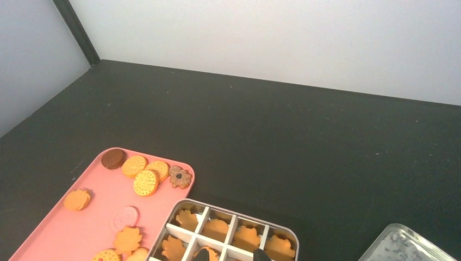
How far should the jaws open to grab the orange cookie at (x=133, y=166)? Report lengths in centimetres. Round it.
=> 5
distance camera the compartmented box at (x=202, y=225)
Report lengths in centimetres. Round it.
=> 33
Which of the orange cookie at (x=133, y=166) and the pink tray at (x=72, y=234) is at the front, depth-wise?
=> pink tray
